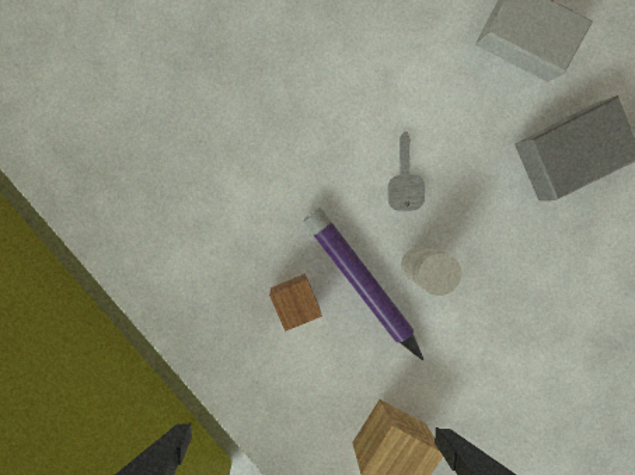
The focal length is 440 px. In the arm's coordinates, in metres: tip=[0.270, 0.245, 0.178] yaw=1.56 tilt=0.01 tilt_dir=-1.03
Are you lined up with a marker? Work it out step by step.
Marker: pixel (362, 280)
Spot straight below the gripper: (300, 314)
Offset right in the picture ≈ 0.043 m
Offset up in the picture ≈ 0.021 m
Picture right, in the arm's axes = (cos(yaw), sin(yaw)) = (cos(1.56), sin(1.56)) = (0.011, 1.000)
Picture up, in the arm's axes = (-sin(yaw), cos(yaw)) = (-1.000, 0.011)
Move = offset right × picture right + offset up × picture up = 0.043 × (0.011, 1.000) + 0.021 × (-1.000, 0.011) = (-0.021, 0.043) m
Goal = tip + move = (0.270, 0.245) + (-0.021, 0.043) = (0.249, 0.288) m
Length of the move = √((-0.021)² + 0.043²) = 0.048 m
Lined up (within 0.02 m)? 0.048 ≥ 0.02, so no
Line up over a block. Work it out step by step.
Block: pixel (295, 301)
Spot straight below the gripper: (300, 314)
Offset right in the picture ≈ -0.003 m
Offset up in the picture ≈ 0.008 m
Picture right, in the arm's axes = (cos(yaw), sin(yaw)) = (cos(1.56), sin(1.56)) = (0.011, 1.000)
Picture up, in the arm's axes = (-sin(yaw), cos(yaw)) = (-1.000, 0.011)
Move = offset right × picture right + offset up × picture up = -0.003 × (0.011, 1.000) + 0.008 × (-1.000, 0.011) = (-0.008, -0.003) m
Goal = tip + move = (0.270, 0.245) + (-0.008, -0.003) = (0.262, 0.242) m
Length of the move = √((-0.008)² + (-0.003)²) = 0.009 m
Already lined up (within 0.02 m)? 0.009 < 0.02, so yes
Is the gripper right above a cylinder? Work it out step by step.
Cylinder: pixel (431, 271)
Spot straight below the gripper: (300, 314)
Offset right in the picture ≈ 0.080 m
Offset up in the picture ≈ 0.033 m
Picture right, in the arm's axes = (cos(yaw), sin(yaw)) = (cos(1.56), sin(1.56)) = (0.011, 1.000)
Picture up, in the arm's axes = (-sin(yaw), cos(yaw)) = (-1.000, 0.011)
Move = offset right × picture right + offset up × picture up = 0.080 × (0.011, 1.000) + 0.033 × (-1.000, 0.011) = (-0.032, 0.080) m
Goal = tip + move = (0.270, 0.245) + (-0.032, 0.080) = (0.238, 0.325) m
Length of the move = √((-0.032)² + 0.080²) = 0.086 m
Lined up (within 0.02 m)? 0.086 ≥ 0.02, so no
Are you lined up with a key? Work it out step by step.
Key: pixel (405, 182)
Spot straight below the gripper: (300, 314)
Offset right in the picture ≈ 0.072 m
Offset up in the picture ≈ 0.088 m
Picture right, in the arm's axes = (cos(yaw), sin(yaw)) = (cos(1.56), sin(1.56)) = (0.011, 1.000)
Picture up, in the arm's axes = (-sin(yaw), cos(yaw)) = (-1.000, 0.011)
Move = offset right × picture right + offset up × picture up = 0.072 × (0.011, 1.000) + 0.088 × (-1.000, 0.011) = (-0.087, 0.073) m
Goal = tip + move = (0.270, 0.245) + (-0.087, 0.073) = (0.183, 0.318) m
Length of the move = √((-0.087)² + 0.073²) = 0.114 m
Lined up (within 0.02 m)? 0.114 ≥ 0.02, so no
